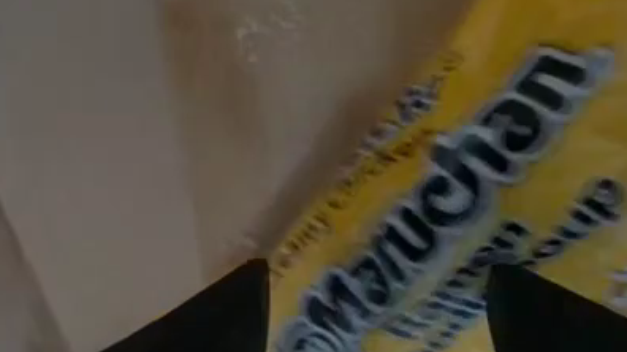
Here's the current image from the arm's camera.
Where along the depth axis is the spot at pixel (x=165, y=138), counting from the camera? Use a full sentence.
The camera sees the spot at pixel (x=165, y=138) at a depth of 12.4 centimeters.
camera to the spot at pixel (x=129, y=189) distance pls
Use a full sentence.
Along the camera's viewing axis, the spot at pixel (x=129, y=189) is 13.1 centimeters out.
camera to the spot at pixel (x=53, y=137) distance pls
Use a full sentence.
The camera sees the spot at pixel (x=53, y=137) at a depth of 12.2 centimeters.
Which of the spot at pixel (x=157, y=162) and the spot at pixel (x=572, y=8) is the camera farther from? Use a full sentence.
Between the spot at pixel (x=572, y=8) and the spot at pixel (x=157, y=162), the one that lies farther from the camera is the spot at pixel (x=157, y=162).
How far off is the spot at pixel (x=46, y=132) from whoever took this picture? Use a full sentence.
Measured from the camera, the spot at pixel (x=46, y=132) is 12.1 centimeters away.
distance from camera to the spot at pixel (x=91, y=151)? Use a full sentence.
The range from the camera to the spot at pixel (x=91, y=151) is 12.4 centimeters.
